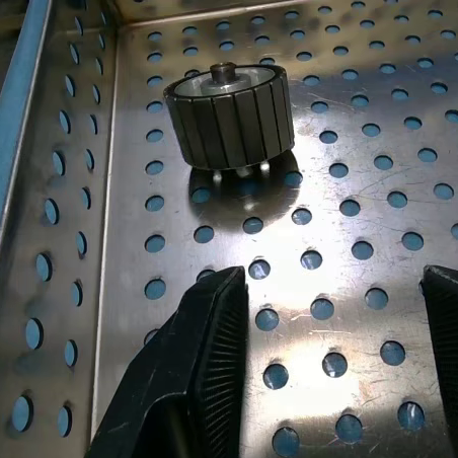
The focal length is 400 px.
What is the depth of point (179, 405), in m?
0.060
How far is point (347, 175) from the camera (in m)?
0.135
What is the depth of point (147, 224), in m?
0.129
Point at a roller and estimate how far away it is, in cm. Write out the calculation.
Pixel: (231, 115)
Edges: (173, 124), (290, 107)
Size in the image = √((290 - 173)² + (124 - 107)²) = 118 px
Real size ≈ 3.7 cm
Distance from the camera = focal length × real size / size in the image = 400 × 3.7 / 118 = 12.5 cm
